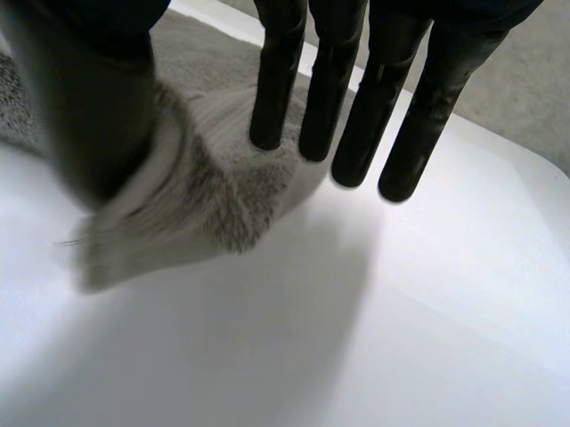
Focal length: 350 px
Estimate the camera's range to the point at (500, 139). Reply in plain English.
Answer: It's about 23 in away.
Is the point at (534, 92) in excess of 10 in from the lens? True or false?
Answer: true
The point at (250, 19) is less than 60 in from camera, true? True or false?
Answer: true
